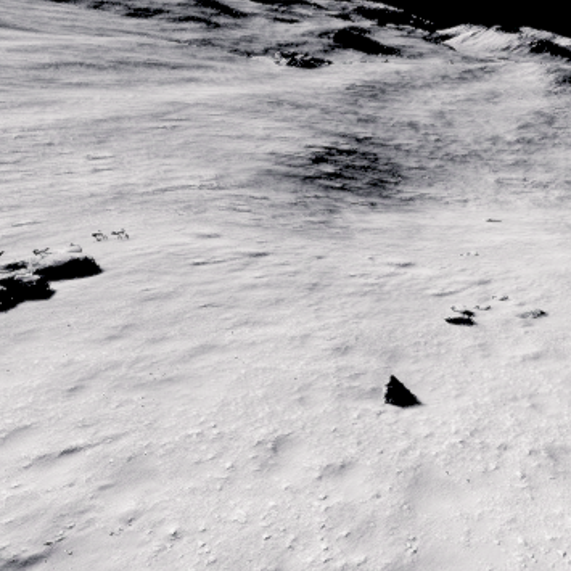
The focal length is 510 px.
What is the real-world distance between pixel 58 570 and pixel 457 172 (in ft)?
162

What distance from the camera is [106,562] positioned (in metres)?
6.19

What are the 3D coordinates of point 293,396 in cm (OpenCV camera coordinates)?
(20, 202, 952)

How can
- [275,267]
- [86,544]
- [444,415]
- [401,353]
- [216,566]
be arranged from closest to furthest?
[216,566], [86,544], [444,415], [401,353], [275,267]

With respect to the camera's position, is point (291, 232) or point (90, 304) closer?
point (90, 304)

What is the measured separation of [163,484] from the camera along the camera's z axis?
24.3 feet

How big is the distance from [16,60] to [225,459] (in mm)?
95282

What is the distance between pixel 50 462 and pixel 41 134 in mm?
39533

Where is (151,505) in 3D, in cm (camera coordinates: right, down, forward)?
(-167, 285, 701)

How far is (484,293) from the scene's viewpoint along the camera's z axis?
15.6 m

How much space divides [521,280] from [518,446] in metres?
10.7

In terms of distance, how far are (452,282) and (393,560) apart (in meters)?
12.5

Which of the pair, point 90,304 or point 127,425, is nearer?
point 127,425

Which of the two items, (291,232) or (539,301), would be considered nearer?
(539,301)

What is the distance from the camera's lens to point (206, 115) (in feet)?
171

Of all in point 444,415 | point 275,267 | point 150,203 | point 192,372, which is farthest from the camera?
point 150,203

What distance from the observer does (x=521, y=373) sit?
393 inches

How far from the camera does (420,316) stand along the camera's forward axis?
13509 mm

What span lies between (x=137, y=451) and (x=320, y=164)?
3388 centimetres

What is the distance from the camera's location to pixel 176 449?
321 inches

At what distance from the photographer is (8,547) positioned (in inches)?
257

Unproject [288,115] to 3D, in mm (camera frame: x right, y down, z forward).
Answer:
(715, -19955, 60245)

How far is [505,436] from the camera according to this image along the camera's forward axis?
7.93 metres
